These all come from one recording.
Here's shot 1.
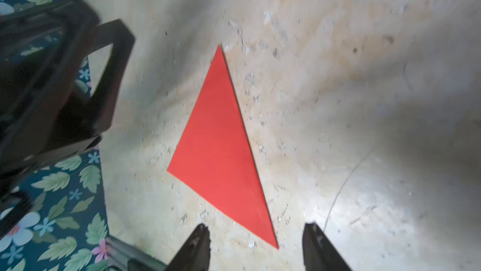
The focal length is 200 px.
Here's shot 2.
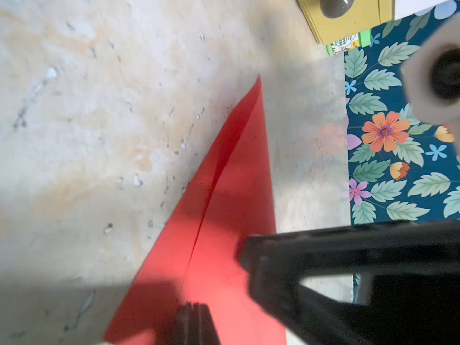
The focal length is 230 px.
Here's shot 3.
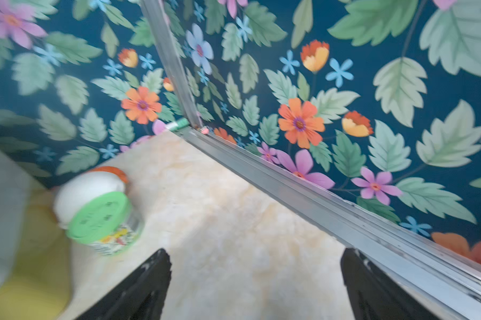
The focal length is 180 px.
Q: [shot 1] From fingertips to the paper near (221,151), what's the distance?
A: 140 millimeters away.
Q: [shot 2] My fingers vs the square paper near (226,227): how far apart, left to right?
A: Looks like 15 millimeters right.
